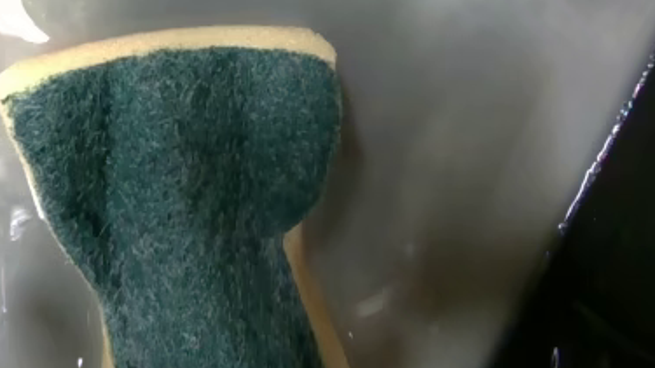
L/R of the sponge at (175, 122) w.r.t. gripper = left
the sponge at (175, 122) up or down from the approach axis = up
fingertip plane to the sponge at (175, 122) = 1.0 cm
